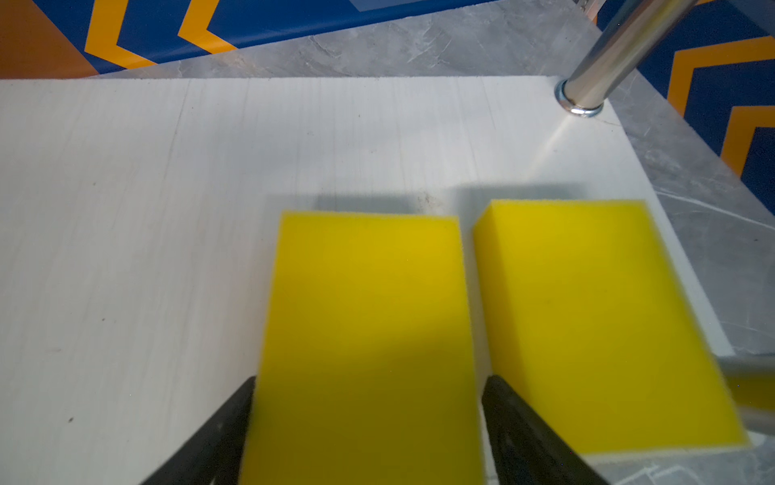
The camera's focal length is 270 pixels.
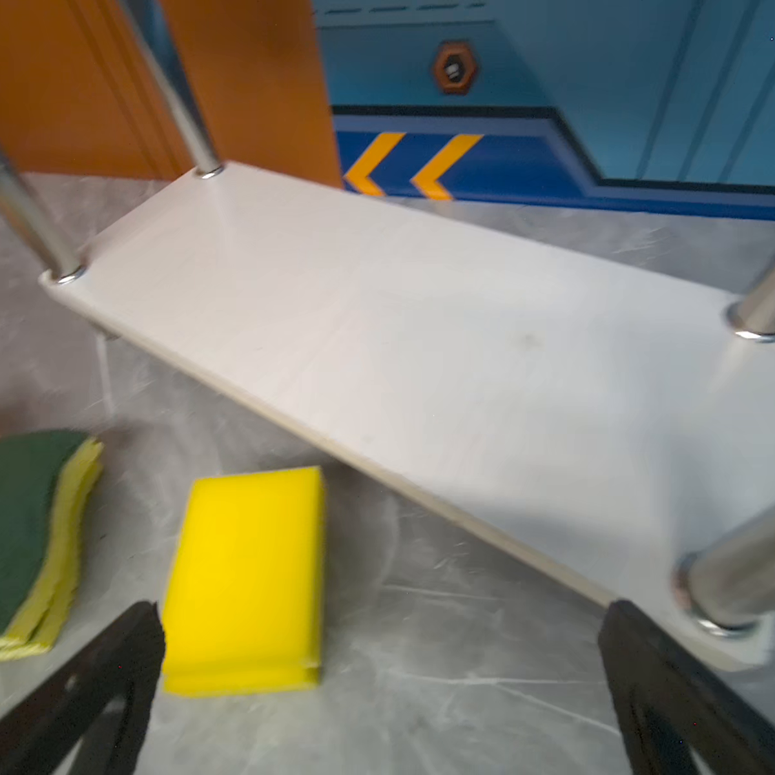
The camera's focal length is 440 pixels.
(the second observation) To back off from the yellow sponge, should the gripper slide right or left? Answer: right
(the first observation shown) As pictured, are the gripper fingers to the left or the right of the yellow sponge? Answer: left
